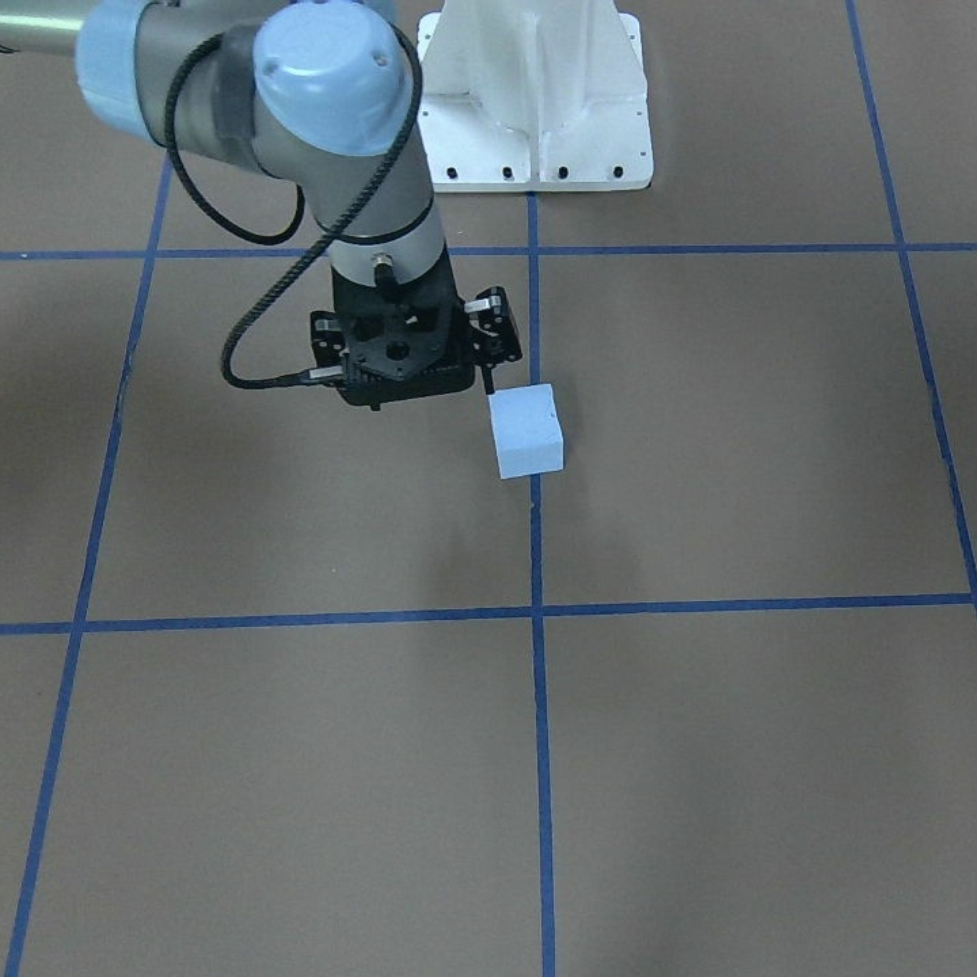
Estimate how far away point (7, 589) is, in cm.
81.7
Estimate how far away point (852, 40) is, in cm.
115.0
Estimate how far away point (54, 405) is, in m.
0.895
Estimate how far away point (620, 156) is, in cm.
103.8
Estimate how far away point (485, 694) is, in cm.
80.5
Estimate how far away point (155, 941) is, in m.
0.714
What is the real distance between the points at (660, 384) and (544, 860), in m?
0.455
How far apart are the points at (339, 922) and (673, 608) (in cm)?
36.9
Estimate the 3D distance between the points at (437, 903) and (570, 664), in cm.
21.5
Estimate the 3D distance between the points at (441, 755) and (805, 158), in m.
0.755
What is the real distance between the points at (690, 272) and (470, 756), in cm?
54.3
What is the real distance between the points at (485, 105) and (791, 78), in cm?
37.0
